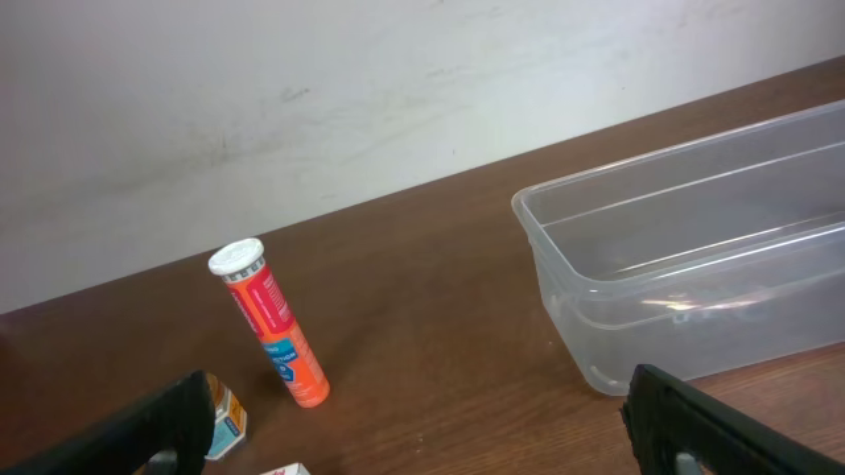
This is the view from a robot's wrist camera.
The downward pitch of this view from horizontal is 29 degrees.
